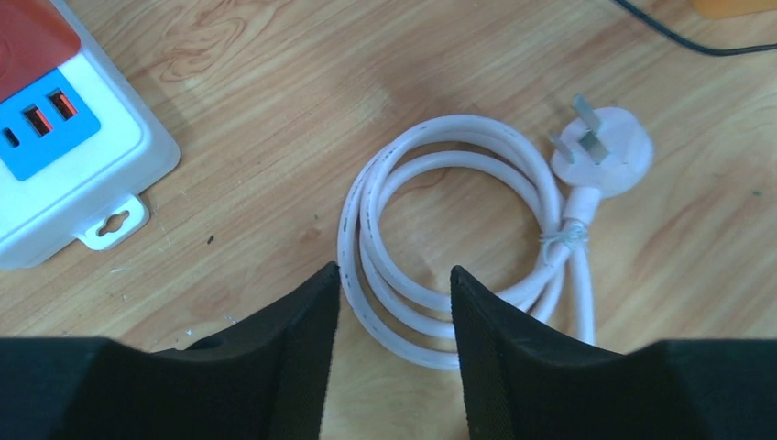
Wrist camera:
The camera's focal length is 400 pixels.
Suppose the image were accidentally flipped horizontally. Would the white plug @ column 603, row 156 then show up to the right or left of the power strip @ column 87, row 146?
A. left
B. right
A
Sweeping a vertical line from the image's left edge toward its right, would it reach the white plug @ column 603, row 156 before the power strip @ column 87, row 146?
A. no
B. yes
A
